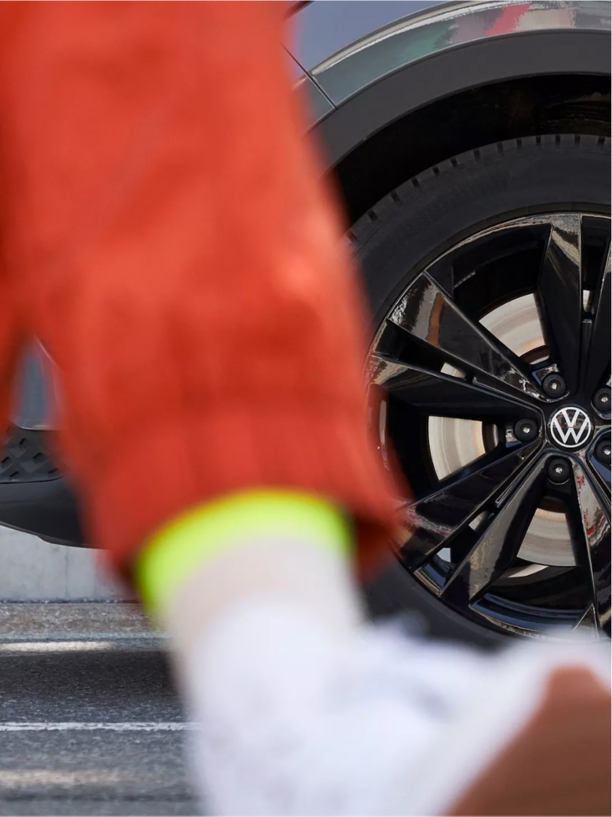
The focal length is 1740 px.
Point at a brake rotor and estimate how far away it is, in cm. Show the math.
Position in the image: (474, 444)
Edge pixels: (489, 312), (523, 574)
Size in the image = √((523 − 489)² + (574 − 312)²) = 264 px
Actual size ≈ 30.6 cm
Distance from the camera = focal length × actual size ÷ size in the image = 1740 × 30.6 ÷ 264 = 201.7 cm
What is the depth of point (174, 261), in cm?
105.2
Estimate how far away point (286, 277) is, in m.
1.056
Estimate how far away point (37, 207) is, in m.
1.065
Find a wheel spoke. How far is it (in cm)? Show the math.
Position in the image: (562, 294)
Edge pixels: (561, 216), (571, 390)
Size in the image = √((571 − 561)² + (390 − 216)²) = 174 px
Actual size ≈ 20.0 cm
Distance from the camera = focal length × actual size ÷ size in the image = 1740 × 20.0 ÷ 174 = 200.0 cm
